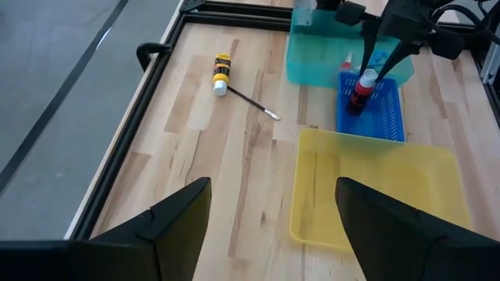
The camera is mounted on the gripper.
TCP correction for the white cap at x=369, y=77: right by 19.4 centimetres, up by 1.2 centimetres
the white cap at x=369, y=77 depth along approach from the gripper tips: 36.0 centimetres
